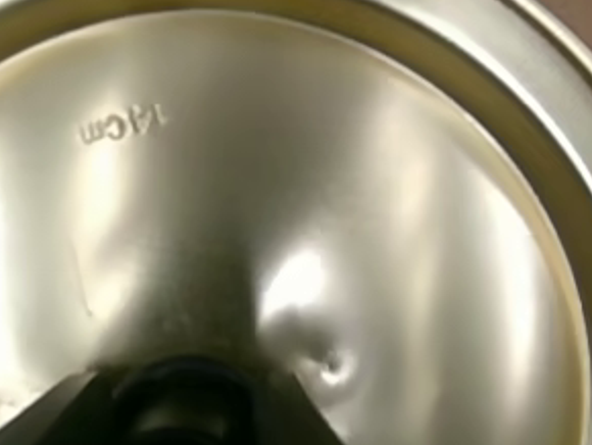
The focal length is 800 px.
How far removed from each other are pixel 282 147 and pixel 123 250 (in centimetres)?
3.5

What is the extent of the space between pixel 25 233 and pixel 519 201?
0.305 feet

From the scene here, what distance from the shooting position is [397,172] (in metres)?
0.151

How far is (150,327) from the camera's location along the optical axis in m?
0.145

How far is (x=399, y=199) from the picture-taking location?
0.494 ft

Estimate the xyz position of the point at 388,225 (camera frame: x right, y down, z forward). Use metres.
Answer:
(0.017, 0.000, 0.150)

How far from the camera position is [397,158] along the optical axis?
0.151m

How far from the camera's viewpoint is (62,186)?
0.478 ft

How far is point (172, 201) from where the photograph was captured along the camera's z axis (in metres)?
0.147

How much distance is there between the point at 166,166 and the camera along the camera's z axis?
147 millimetres

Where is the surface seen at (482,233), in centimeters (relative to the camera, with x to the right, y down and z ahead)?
(3.5, 0.2, 15.2)

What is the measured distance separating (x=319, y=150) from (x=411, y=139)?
0.058ft

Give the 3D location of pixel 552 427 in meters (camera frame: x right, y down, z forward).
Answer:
(0.048, 0.039, 0.152)

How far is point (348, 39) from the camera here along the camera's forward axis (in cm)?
15.2

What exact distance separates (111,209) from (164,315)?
22 mm

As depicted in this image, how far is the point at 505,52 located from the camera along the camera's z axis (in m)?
0.148

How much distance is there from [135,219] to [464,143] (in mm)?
64
